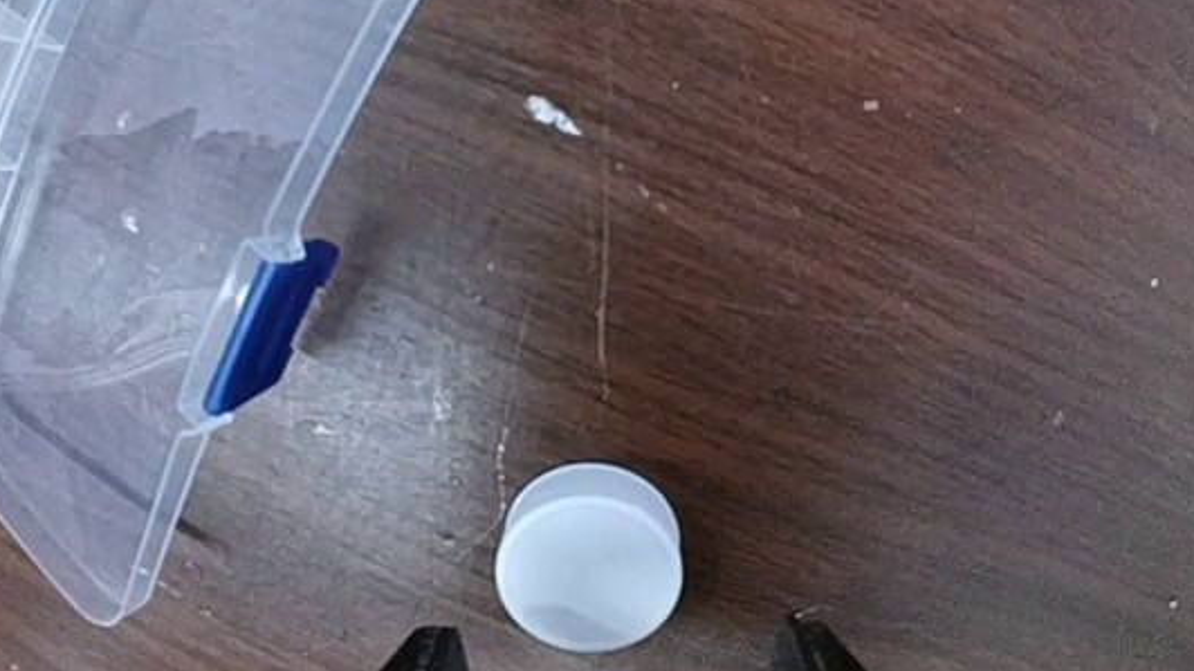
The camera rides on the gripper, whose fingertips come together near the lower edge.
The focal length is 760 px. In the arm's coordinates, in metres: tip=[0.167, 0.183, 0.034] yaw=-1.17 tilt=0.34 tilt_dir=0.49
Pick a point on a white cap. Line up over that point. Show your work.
White cap: at (586, 562)
Going straight down, the gripper lands at: (620, 606)
Gap right in the image: about -0.004 m
Gap up in the image: about 0.008 m
Image right, in the arm's axes = (cos(yaw), sin(yaw)) = (cos(-1.17), sin(-1.17)) = (0.390, -0.921)
Image up, in the arm's axes = (-sin(yaw), cos(yaw)) = (0.921, 0.390)
Move = gap right * image right + gap up * image up = -0.004 * (0.390, -0.921) + 0.008 * (0.921, 0.390) = (0.006, 0.007) m
Goal = tip + move = (0.167, 0.183) + (0.006, 0.007) = (0.173, 0.190) m
Distance to move = sqrt(0.006^2 + 0.007^2) = 0.009 m
Lined up before the move (within 0.02 m)? 0.009 < 0.02, so yes
